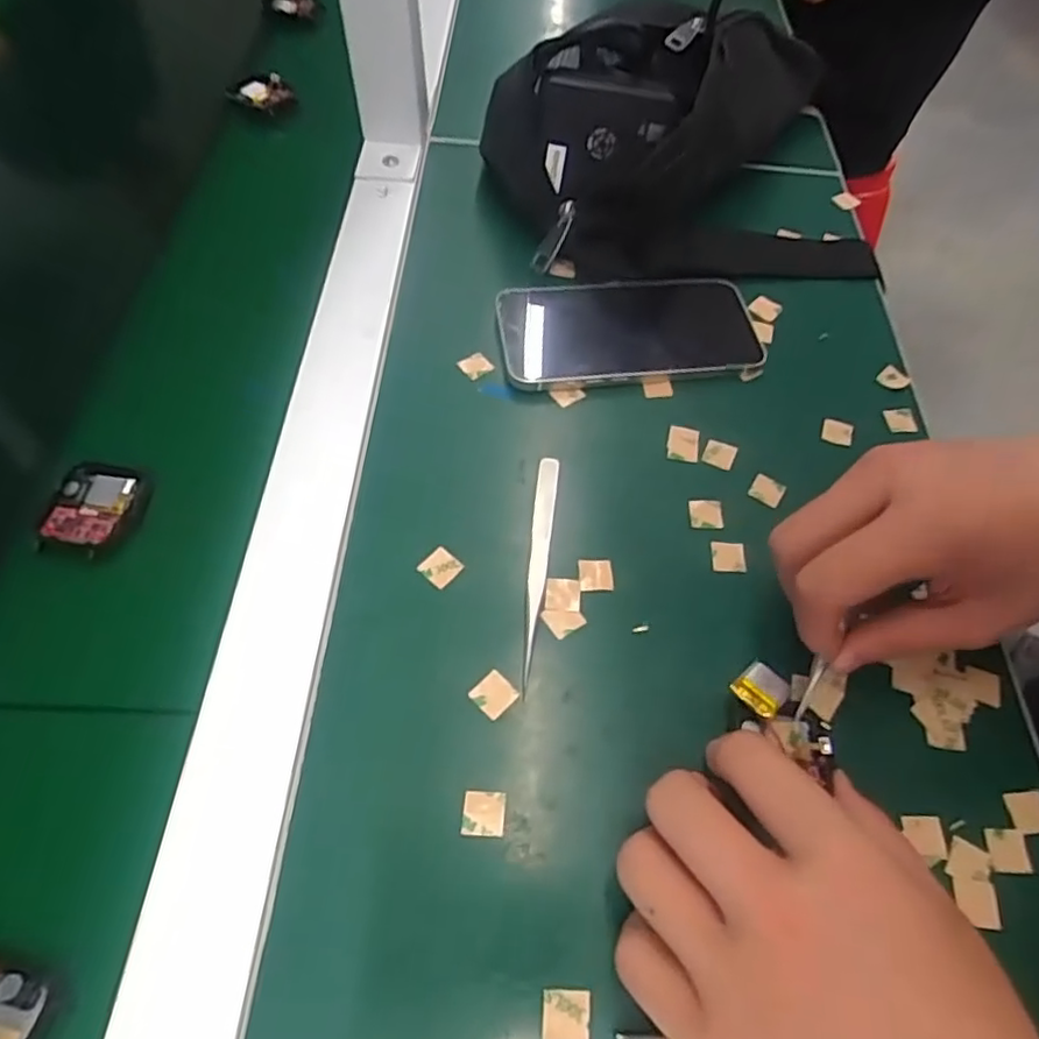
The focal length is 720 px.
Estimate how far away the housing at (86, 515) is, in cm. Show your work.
Edge pixels: (44, 513), (141, 514)
True size across the view ≈ 4.3 cm
Apparent size = √((141 - 44)² + (514 - 513)²) = 97 px
Distance = focal length × true size / apparent size = 720 × 4.3 / 97 = 31.9 cm
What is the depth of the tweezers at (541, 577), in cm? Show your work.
Edge pixels: (550, 457), (524, 694)
True size across the view ≈ 10.8 cm
Apparent size = √((550 - 524)² + (694 - 457)²) = 238 px
Distance = focal length × true size / apparent size = 720 × 10.8 / 238 = 32.7 cm
